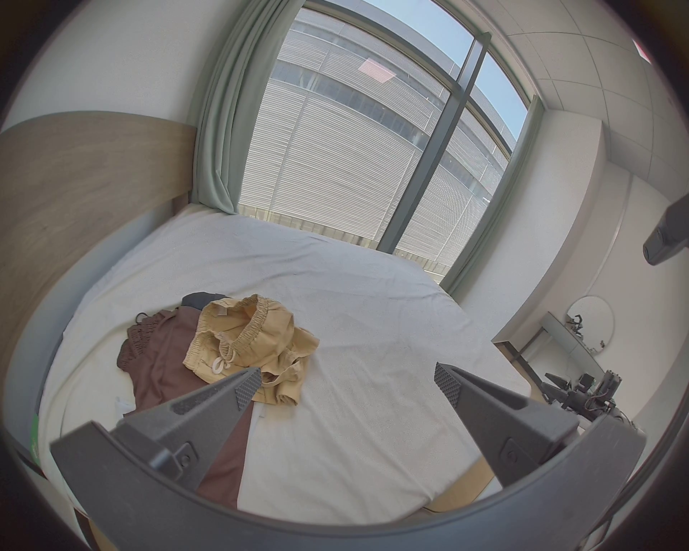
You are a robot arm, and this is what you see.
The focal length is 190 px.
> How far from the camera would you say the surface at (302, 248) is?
It's about 1.044 meters away.
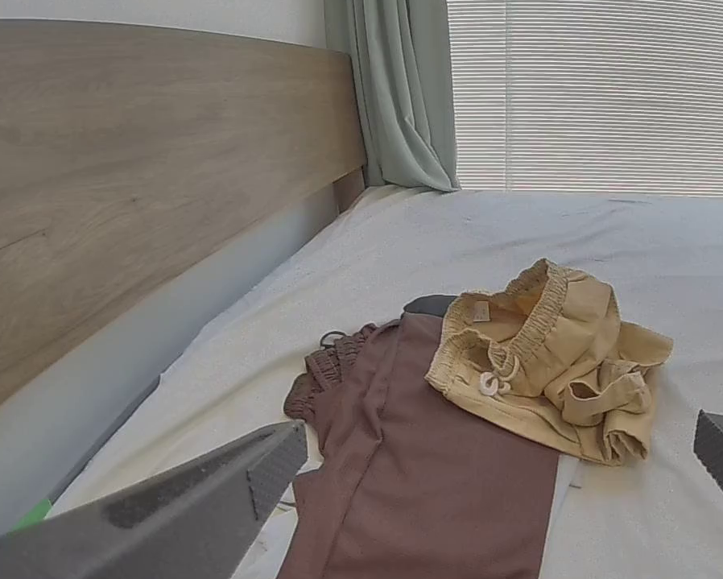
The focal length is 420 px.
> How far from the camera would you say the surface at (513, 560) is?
It's about 0.304 meters away.
